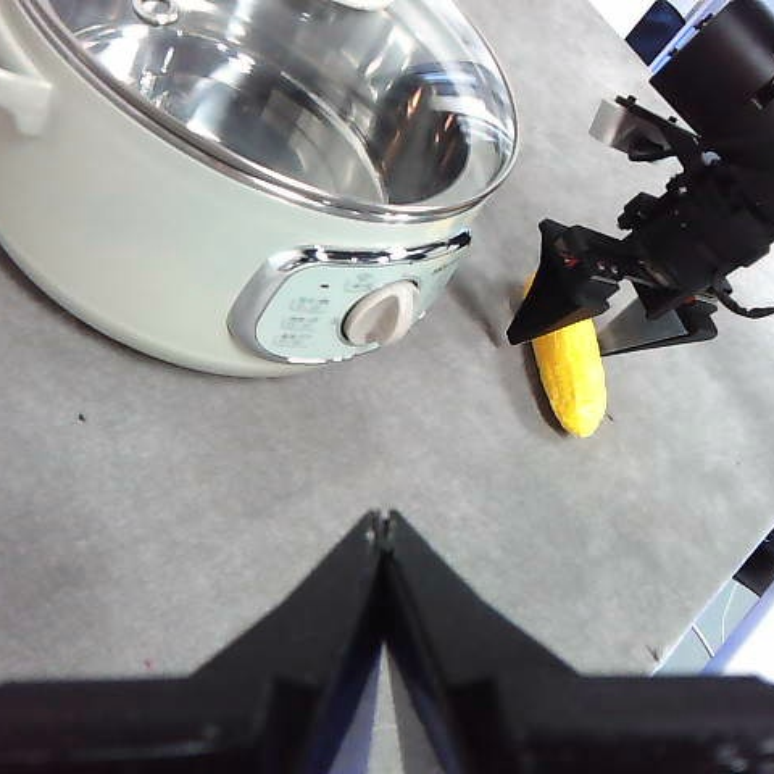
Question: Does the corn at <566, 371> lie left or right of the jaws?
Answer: right

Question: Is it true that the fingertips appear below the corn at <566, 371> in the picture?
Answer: Yes

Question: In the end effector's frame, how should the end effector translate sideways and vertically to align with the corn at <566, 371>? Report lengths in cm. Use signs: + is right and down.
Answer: [11.9, 8.3]

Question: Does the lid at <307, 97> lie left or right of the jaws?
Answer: left

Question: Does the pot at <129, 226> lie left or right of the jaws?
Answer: left

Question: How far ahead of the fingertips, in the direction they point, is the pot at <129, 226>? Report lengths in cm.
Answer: 17.1

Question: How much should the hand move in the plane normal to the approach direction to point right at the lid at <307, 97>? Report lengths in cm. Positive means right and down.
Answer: [-4.5, -8.1]

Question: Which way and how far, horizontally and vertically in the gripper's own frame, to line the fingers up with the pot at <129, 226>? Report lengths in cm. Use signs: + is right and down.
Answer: [-9.7, -3.1]

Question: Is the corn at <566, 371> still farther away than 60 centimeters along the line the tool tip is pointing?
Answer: No

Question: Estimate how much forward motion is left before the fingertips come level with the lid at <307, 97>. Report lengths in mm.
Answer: 362

